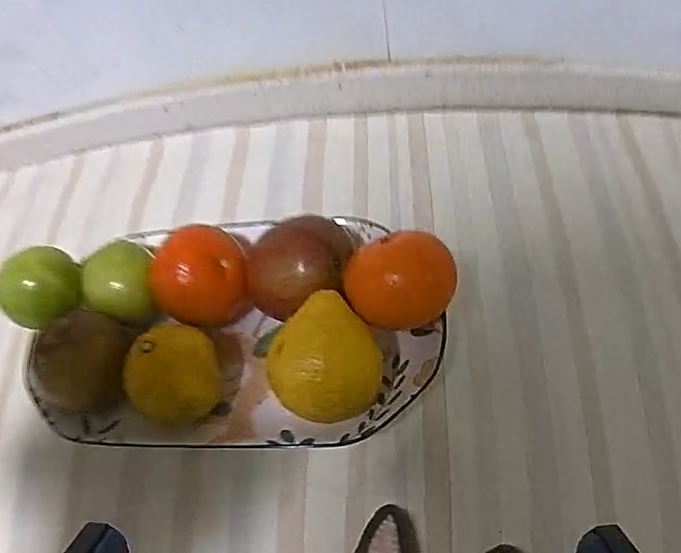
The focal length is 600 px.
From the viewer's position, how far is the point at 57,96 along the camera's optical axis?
487mm

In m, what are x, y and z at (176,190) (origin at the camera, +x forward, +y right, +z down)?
(0.477, -0.133, -0.073)

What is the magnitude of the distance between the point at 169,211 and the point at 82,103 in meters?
0.15

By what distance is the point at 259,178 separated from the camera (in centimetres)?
47.0

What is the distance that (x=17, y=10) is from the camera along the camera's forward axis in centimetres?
40.6

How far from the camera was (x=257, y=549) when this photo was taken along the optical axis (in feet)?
1.00

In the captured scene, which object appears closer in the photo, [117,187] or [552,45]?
[552,45]

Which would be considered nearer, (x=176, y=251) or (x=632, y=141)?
(x=176, y=251)

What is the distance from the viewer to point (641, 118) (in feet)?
1.54

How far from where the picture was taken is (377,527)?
304 millimetres

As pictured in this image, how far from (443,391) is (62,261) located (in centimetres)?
25.4

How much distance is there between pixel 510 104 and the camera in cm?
48.3

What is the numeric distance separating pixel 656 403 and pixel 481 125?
10.39 inches

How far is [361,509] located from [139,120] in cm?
38.0

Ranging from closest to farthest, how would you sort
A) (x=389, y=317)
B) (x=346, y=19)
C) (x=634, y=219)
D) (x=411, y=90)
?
(x=389, y=317) < (x=634, y=219) < (x=346, y=19) < (x=411, y=90)

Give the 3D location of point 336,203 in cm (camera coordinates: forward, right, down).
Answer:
(44.4, -0.3, -5.4)

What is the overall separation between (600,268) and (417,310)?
0.512 feet

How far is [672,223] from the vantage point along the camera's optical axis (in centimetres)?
40.1

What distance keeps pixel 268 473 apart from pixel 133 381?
0.309 feet

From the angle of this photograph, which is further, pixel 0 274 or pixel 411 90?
pixel 411 90

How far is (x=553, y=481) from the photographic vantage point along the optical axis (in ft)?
1.00

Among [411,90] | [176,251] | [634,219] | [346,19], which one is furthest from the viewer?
[411,90]

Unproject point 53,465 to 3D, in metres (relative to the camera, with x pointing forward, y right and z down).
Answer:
(0.347, -0.190, 0.118)
